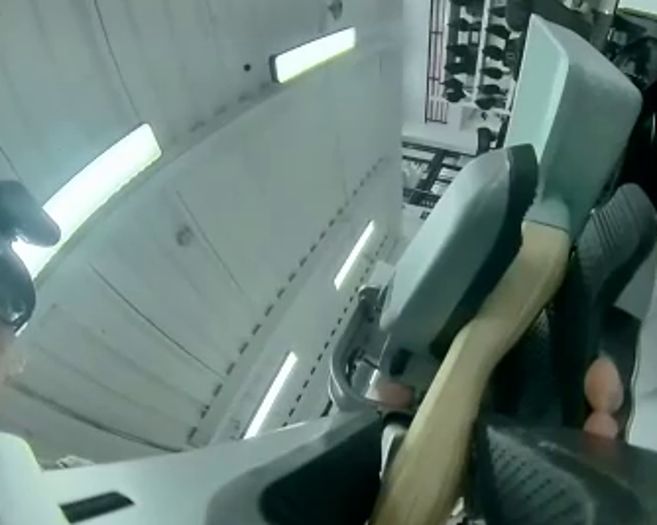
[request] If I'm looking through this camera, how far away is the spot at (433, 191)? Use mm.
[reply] ~4387 millimeters
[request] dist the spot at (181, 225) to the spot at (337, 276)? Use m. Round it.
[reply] ~2.08 meters
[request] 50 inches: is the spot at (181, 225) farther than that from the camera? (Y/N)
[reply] Y
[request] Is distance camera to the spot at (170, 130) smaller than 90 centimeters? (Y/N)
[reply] N
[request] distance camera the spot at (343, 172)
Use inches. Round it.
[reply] ~144 inches
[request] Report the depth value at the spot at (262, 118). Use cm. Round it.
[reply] ~238 centimeters
